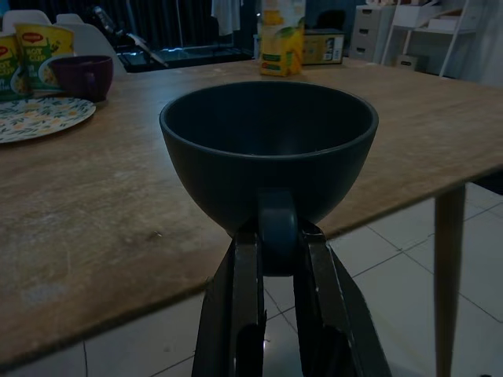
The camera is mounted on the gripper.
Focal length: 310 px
To pass between the handle and the dark mug without going around either, which side of the handle should the fingers skim past, right or left? Answer: Left
Panning a tight window horizontally from the handle toward the dark mug: is that a pan to the right or left? Answer: Left
In a depth map coloured red for near and blue for far, would the handle be bluer than the dark mug? Answer: No
After a quarter turn clockwise of the image, which of the dark mug or the handle lies closer to the right edge? Answer: The dark mug
